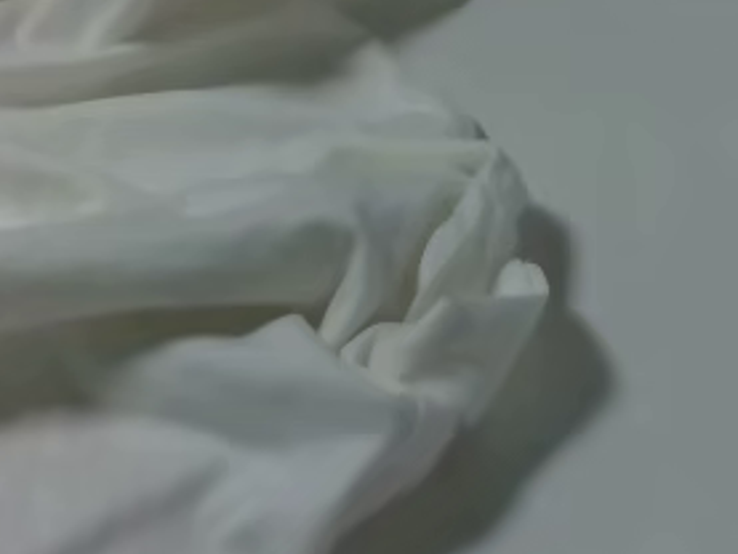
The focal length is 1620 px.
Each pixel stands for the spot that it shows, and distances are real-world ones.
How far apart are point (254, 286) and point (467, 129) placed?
114mm

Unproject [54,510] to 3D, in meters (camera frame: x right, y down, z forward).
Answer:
(-0.083, 0.061, 0.433)

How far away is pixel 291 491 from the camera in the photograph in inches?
16.91

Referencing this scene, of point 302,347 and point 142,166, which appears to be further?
point 142,166

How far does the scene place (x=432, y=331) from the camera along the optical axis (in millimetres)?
420

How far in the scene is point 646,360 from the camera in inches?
17.90

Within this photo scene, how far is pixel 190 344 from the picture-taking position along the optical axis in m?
0.441

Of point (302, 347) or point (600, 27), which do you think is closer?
point (302, 347)

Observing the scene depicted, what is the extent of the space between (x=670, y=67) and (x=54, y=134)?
0.205 metres

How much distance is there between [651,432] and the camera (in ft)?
1.439

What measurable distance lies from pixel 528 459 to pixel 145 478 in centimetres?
10.4

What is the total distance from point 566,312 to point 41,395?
0.151 m

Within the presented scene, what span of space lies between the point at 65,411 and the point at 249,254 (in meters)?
0.072

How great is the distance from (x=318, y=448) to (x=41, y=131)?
0.581 feet

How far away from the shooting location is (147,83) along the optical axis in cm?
55.4

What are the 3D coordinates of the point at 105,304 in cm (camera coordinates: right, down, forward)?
(-7.0, 0.7, 43.5)

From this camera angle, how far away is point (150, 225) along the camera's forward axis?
43.8 centimetres

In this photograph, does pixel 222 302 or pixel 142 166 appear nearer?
pixel 222 302

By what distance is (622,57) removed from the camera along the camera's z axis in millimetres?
536

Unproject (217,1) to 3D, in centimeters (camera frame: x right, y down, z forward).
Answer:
(-5.1, -9.2, 53.9)

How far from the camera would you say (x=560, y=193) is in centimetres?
49.9
